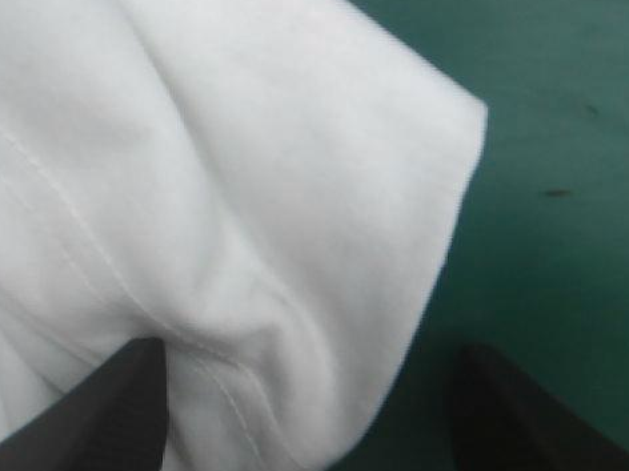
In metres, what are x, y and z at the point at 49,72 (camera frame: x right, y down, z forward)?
(-0.044, -0.027, 0.109)

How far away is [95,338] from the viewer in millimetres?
121

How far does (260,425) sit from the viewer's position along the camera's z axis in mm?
124

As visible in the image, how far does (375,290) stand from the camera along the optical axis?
0.374ft

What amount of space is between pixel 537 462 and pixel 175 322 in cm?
6.3

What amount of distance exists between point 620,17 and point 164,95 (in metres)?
0.07

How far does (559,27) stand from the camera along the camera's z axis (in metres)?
0.11

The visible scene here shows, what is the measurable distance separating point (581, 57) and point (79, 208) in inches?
3.47

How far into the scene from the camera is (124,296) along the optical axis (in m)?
0.12

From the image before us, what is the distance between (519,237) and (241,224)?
4.9 centimetres

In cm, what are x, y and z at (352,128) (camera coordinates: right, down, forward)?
(0.6, -1.8, 11.0)

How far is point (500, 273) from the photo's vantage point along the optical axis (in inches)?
4.64

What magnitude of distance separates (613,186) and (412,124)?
36 mm

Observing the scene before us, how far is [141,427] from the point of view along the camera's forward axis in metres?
0.11

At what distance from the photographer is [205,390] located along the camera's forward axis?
124 mm

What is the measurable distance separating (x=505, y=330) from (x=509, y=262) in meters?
0.01

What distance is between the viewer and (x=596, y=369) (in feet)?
0.40

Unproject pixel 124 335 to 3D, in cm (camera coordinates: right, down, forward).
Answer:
(-3.5, 1.8, 12.0)
